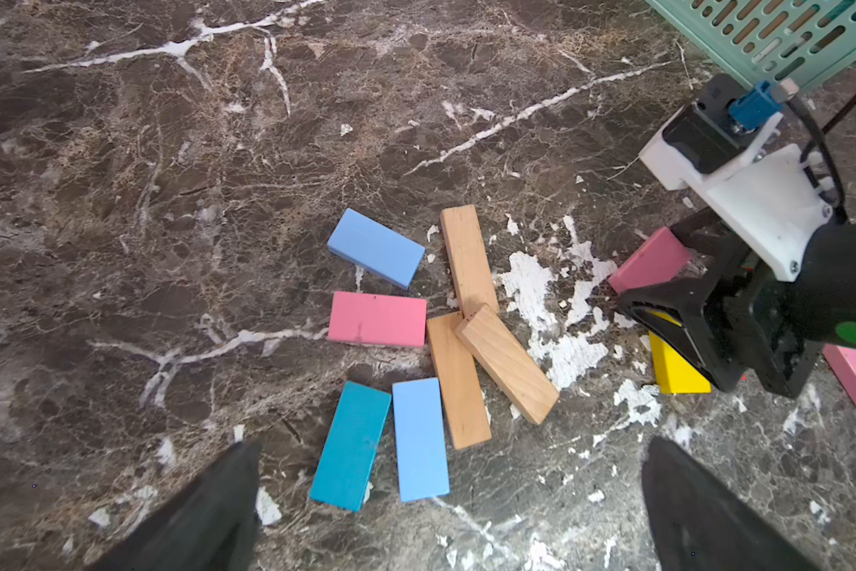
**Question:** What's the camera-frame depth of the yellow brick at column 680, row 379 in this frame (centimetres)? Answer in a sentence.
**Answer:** The depth of the yellow brick at column 680, row 379 is 27.4 centimetres.

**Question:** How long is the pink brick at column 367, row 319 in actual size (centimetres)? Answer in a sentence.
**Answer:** At its longest, the pink brick at column 367, row 319 measures roughly 6.0 centimetres.

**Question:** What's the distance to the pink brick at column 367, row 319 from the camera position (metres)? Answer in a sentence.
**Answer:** From where the picture was taken, the pink brick at column 367, row 319 is about 0.258 metres away.

